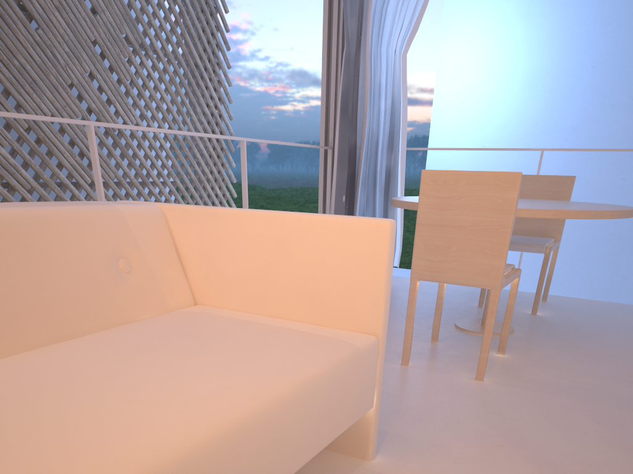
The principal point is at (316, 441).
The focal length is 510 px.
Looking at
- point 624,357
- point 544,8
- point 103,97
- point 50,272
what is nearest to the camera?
point 50,272

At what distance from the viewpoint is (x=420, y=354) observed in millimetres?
1275

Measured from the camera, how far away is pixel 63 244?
650 millimetres

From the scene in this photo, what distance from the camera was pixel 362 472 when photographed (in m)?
0.77

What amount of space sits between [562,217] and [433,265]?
31 centimetres

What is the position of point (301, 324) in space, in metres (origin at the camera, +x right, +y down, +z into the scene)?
(-0.02, -0.17, 0.73)

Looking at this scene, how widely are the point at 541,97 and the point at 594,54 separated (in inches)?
26.3

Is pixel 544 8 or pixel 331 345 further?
pixel 544 8

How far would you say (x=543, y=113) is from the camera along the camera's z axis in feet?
21.8

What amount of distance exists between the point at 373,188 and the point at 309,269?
1.52 metres

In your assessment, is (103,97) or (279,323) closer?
(279,323)

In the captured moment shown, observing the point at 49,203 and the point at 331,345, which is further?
the point at 49,203

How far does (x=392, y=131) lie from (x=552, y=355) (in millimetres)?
1143

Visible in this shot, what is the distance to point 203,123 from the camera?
3.79m

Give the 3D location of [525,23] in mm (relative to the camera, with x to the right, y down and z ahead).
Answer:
(2611, -5240, 6365)

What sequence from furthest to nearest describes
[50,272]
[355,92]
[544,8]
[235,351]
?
[544,8] → [355,92] → [50,272] → [235,351]

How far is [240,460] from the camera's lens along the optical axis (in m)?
0.47

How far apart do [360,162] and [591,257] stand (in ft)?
20.8

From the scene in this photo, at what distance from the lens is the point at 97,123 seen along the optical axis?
1.15m

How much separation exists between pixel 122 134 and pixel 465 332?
9.21ft

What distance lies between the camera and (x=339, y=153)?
189cm

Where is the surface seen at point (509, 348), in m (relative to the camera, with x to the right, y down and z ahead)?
(0.51, -0.24, 1.34)

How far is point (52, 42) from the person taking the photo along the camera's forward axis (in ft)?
8.54
